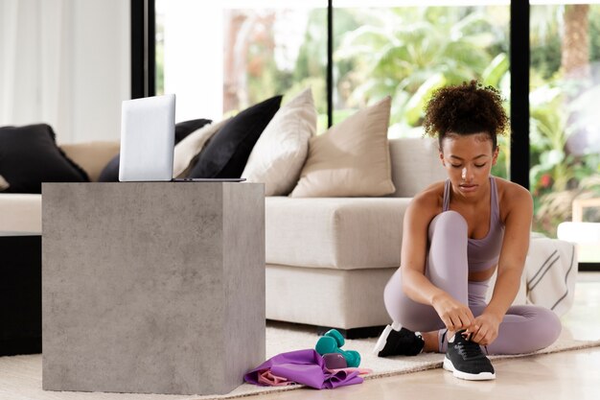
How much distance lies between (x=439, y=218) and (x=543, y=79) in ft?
11.9

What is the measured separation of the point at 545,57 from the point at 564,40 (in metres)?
0.17

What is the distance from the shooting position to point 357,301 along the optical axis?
3.54 meters

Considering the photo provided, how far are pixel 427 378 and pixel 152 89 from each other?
15.4 ft

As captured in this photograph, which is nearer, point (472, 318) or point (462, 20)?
point (472, 318)

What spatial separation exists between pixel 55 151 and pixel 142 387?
3267 mm

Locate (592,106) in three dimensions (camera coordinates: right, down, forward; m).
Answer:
(1.84, -0.58, 6.29)

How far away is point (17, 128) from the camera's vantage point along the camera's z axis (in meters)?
5.63

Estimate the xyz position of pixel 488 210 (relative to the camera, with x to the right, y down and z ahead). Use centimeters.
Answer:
(57, 3, 305)

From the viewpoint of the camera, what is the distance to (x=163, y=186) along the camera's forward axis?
2521mm

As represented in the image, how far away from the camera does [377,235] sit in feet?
11.7

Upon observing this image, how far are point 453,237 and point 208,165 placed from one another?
1.95 m

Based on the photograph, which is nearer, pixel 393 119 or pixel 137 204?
pixel 137 204

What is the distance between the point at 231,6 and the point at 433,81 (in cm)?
151

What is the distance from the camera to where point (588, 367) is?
2934 millimetres

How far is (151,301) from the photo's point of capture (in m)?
2.52

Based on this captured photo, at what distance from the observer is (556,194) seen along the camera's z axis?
6266 millimetres

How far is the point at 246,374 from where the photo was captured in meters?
2.67

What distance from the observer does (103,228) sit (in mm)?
2561

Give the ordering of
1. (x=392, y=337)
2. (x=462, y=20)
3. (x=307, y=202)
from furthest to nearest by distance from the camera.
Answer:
1. (x=462, y=20)
2. (x=307, y=202)
3. (x=392, y=337)

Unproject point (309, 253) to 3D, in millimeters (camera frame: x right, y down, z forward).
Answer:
(33, 193, 3604)

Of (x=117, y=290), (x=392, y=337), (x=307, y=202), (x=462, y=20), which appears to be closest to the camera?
(x=117, y=290)
